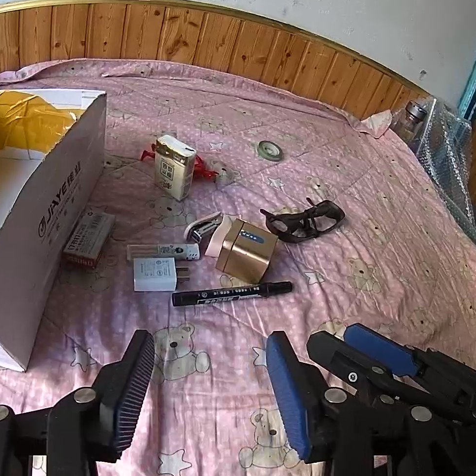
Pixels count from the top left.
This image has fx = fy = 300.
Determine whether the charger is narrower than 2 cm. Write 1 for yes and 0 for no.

0

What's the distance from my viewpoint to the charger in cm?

29.4 cm.

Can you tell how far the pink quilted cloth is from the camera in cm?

41.4 cm.

